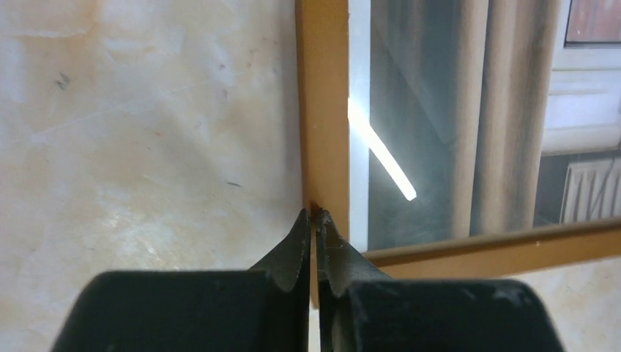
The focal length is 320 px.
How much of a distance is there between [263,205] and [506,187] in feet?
0.46

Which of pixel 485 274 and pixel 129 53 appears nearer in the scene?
pixel 129 53

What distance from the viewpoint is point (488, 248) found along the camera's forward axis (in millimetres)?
187

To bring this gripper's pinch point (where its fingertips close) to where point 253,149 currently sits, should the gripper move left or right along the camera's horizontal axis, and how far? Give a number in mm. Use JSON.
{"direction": "left", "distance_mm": 31}

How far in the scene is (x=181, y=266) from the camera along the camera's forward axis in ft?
0.53

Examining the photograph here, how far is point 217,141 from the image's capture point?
150 millimetres

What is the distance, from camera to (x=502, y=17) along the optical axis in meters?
0.16

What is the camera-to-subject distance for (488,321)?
0.03 metres

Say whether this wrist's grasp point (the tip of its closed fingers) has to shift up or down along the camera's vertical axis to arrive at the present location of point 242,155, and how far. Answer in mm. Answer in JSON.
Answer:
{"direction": "up", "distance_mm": 29}

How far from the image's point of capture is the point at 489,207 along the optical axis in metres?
0.19

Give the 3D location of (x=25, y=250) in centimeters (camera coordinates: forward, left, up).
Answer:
(14.3, 13.3, -3.4)

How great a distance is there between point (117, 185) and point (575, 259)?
0.27 metres

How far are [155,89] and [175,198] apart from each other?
0.166 feet

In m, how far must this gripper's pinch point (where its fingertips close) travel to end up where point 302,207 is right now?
0.02

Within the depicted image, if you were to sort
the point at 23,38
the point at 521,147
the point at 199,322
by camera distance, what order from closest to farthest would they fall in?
the point at 199,322
the point at 23,38
the point at 521,147

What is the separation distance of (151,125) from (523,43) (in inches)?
7.49

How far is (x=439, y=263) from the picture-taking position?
18.1 centimetres

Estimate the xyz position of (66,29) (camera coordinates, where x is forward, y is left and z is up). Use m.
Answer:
(0.126, 0.101, 0.059)

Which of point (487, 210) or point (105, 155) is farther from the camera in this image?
point (487, 210)

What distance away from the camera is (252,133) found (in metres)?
0.15

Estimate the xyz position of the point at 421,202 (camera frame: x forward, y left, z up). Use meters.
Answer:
(0.176, -0.059, -0.015)

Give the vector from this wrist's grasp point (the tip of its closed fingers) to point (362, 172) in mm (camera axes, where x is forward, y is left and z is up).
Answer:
(15, -24, 21)

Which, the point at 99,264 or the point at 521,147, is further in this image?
the point at 521,147

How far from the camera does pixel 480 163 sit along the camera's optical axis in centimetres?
17.7

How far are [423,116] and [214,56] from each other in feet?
0.35

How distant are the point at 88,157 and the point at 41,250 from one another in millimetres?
50

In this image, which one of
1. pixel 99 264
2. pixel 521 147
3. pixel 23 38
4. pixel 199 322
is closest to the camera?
pixel 199 322
